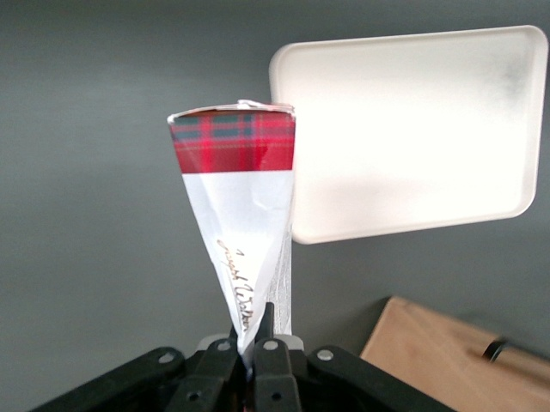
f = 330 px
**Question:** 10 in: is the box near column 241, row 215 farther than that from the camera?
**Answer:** No

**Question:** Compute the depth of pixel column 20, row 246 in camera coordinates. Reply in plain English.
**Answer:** The depth is 17.7 in.

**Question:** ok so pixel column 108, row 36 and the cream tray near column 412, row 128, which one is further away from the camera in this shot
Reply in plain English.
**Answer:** The cream tray near column 412, row 128 is more distant.

